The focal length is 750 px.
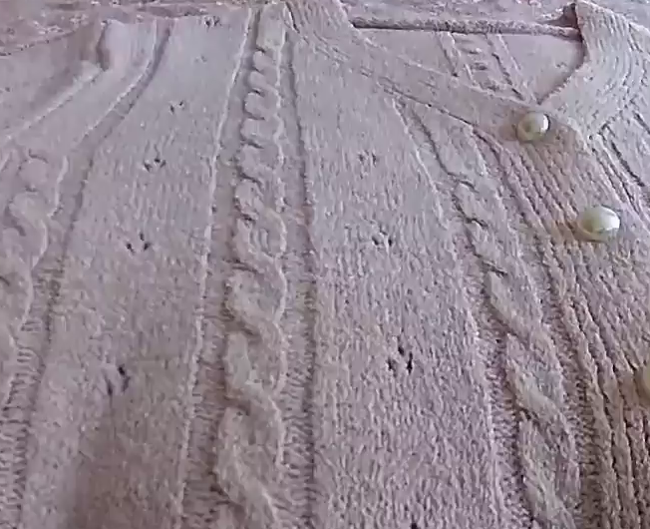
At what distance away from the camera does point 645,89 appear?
0.33 meters

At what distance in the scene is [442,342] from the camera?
180 mm

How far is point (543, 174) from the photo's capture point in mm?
249

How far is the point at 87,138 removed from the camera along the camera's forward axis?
0.852 feet

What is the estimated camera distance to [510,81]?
318mm

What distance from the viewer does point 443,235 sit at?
0.21 meters

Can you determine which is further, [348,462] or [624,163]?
[624,163]

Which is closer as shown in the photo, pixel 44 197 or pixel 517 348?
pixel 517 348

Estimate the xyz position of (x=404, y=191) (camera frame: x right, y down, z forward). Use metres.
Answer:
(0.025, -0.023, 0.233)

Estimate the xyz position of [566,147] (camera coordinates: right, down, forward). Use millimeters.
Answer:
(89, -45, 264)

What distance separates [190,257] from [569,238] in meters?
0.11

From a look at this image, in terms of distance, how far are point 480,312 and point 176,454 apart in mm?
87

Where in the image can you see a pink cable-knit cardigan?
(296, 276)

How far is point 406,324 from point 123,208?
0.313ft

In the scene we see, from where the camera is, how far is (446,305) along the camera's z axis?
0.19m

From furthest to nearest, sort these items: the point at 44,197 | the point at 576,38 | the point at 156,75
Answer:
the point at 576,38
the point at 156,75
the point at 44,197

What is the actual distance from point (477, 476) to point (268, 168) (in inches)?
5.01

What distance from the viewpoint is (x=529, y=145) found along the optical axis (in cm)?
26.6
